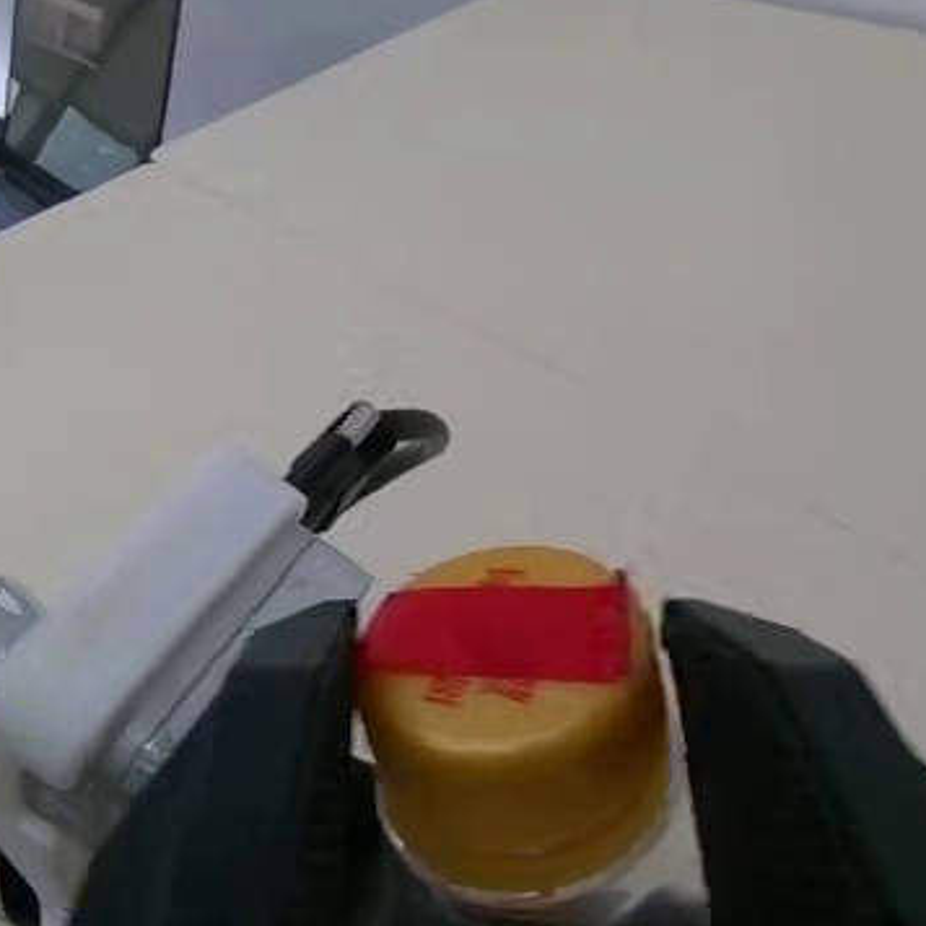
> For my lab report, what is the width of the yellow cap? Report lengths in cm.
2.6 cm
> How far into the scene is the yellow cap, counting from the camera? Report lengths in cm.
8.8 cm
